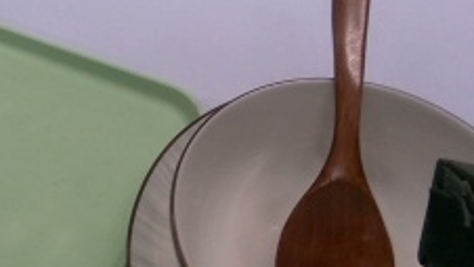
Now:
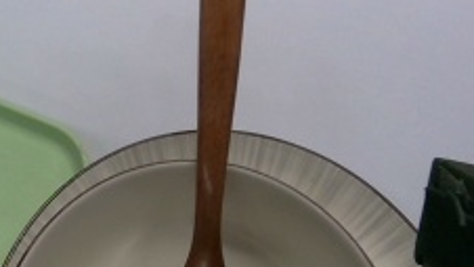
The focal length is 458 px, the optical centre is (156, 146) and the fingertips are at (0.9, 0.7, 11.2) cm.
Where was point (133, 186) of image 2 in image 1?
[275, 97]
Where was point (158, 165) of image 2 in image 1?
[299, 79]
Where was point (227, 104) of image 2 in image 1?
[361, 29]
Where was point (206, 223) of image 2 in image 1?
[346, 126]
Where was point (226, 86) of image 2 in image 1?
[360, 14]
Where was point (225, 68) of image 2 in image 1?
out of view
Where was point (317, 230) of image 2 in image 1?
[451, 137]
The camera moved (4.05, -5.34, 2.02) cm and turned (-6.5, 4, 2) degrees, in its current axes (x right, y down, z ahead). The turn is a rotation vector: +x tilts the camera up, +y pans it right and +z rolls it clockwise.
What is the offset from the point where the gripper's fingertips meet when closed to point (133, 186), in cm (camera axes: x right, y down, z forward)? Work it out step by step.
Match in image 1: (275, 97)
Lens distortion: small
With the camera's turn undone = (275, 97) rotated by (6.5, -4, -2) degrees = (241, 41)
Parallax in y = 41 - 186 = -145 px
Pixels from centre = 41 - 146 = -105 px
Depth = (focal length * move down - pixels from centre * move ahead) / parallax = (458 * (-5.34) - (-105) * 2.02) / (-145) = (-2445.72 - (-212.1)) / (-145) = -2233.62 / (-145) = 15.4 cm
Right of the camera = (x - centre x) * depth / focal length = (133 - 156) * 15.4 / 458 = -0.8 cm
Down from the camera = (y - centre y) * depth / focal length = (186 - 146) * 15.4 / 458 = 1.3 cm
Offset = (right, down, depth) - fingertips = (-0.8, 1.3, 15.4) - (0.9, 0.7, 11.2) = (-1.7, 0.6, 4.2) cm
If I closed now, would that point be between the fingertips? no
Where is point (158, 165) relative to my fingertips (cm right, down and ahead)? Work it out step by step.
Match in image 1: (299, 79)
Lens distortion: small
With the camera's turn undone = (299, 79) rotated by (6.5, -4, -2) degrees = (264, 22)
Parallax in y = 22 - 165 = -143 px
Pixels from centre = 22 - 146 = -124 px
Depth = (focal length * move down - pixels from centre * move ahead) / parallax = (458 * (-5.34) - (-124) * 2.02) / (-143) = (-2445.72 - (-250.48)) / (-143) = -2195.24 / (-143) = 15.4 cm
Right of the camera = (x - centre x) * depth / focal length = (158 - 156) * 15.4 / 458 = 0.1 cm
Down from the camera = (y - centre y) * depth / focal length = (165 - 146) * 15.4 / 458 = 0.6 cm
Offset = (right, down, depth) - fingertips = (0.1, 0.6, 15.4) - (0.9, 0.7, 11.2) = (-0.8, -0.1, 4.2) cm
If I closed now, would that point be between the fingertips? no
